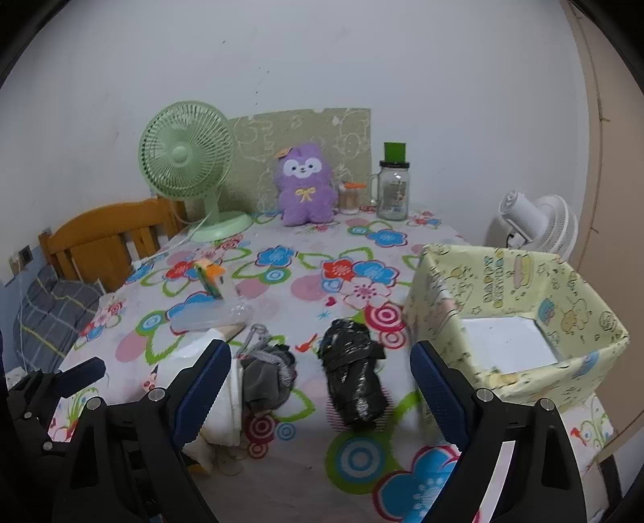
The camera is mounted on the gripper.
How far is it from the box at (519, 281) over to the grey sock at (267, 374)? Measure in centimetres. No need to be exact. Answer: ~28 centimetres
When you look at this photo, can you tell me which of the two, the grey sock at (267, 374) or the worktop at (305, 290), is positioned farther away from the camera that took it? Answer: The worktop
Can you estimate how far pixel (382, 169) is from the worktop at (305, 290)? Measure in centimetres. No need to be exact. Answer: ~36 centimetres
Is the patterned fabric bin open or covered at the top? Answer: Open at the top
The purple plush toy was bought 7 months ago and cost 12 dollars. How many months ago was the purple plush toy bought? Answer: The purple plush toy was bought 7 months ago.
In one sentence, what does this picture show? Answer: A robot gripper's view of a table with a colourful floral cloth, holding a fan, a plush toy, a glass jar, some bundled fabric, a black plastic bundle and a patterned bin.
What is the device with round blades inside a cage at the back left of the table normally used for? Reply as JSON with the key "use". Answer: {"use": "blowing air to cool people or a room"}
